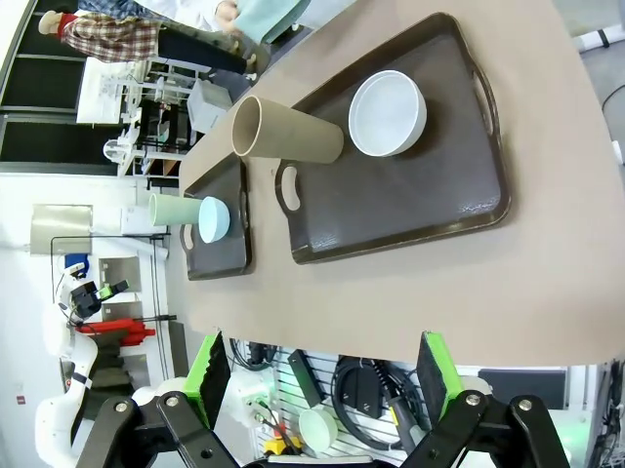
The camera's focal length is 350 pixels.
In this image, the depth of the white bowl at (388, 111) is roughly forty-seven centimetres.
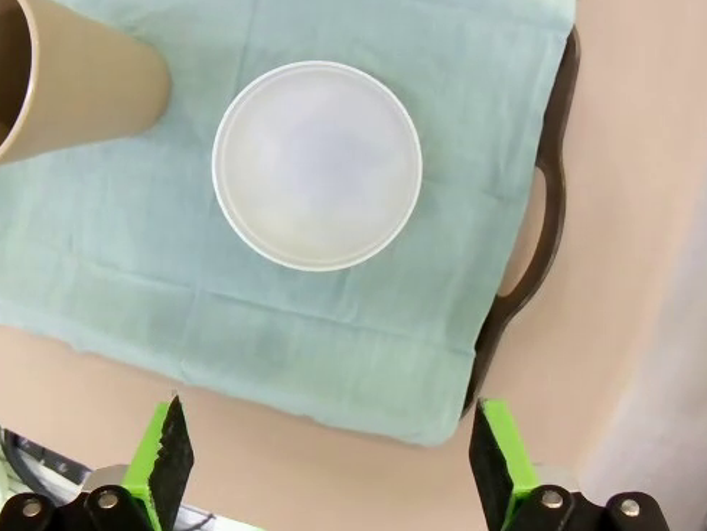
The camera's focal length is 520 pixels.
In this image, the depth of the mat at (287, 326) is roughly thirty-six centimetres.
